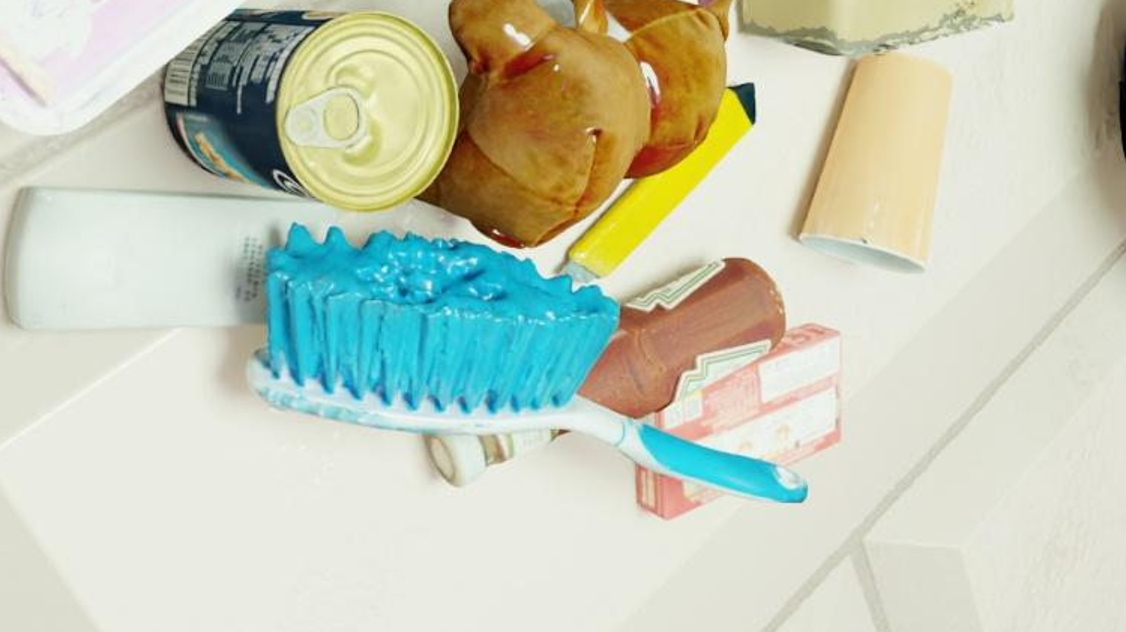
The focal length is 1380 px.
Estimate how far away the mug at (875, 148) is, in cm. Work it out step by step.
Edges: (907, 54), (860, 263)
True size across the line of sight: about 13.0 cm
Apparent size = sqrt((907 - 860)^2 + (263 - 54)^2) = 214 px
Depth = focal length * true size / apparent size = 1380 * 13.0 / 214 = 83.8 cm
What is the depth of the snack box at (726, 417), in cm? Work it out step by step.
Edges: (634, 477), (841, 374)
True size across the line of sight: about 13.7 cm
Apparent size = sqrt((841 - 634)^2 + (477 - 374)^2) = 231 px
Depth = focal length * true size / apparent size = 1380 * 13.7 / 231 = 81.8 cm
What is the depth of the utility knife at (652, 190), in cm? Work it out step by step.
Edges: (755, 89), (570, 276)
True size across the line of sight: about 14.4 cm
Apparent size = sqrt((755 - 570)^2 + (276 - 89)^2) = 263 px
Depth = focal length * true size / apparent size = 1380 * 14.4 / 263 = 75.6 cm
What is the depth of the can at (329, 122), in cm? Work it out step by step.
Edges: (163, 105), (459, 113)
True size across the line of sight: about 11.8 cm
Apparent size = sqrt((459 - 163)^2 + (113 - 105)^2) = 296 px
Depth = focal length * true size / apparent size = 1380 * 11.8 / 296 = 55.0 cm
